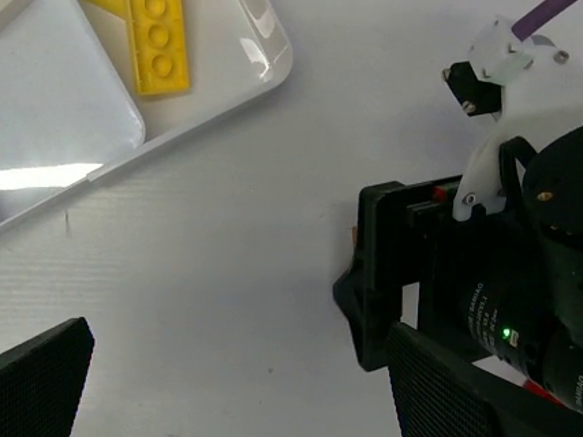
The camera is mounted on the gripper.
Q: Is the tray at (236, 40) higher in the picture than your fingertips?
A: Yes
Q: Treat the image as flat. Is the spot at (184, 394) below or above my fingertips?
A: Below
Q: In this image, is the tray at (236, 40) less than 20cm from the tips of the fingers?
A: No
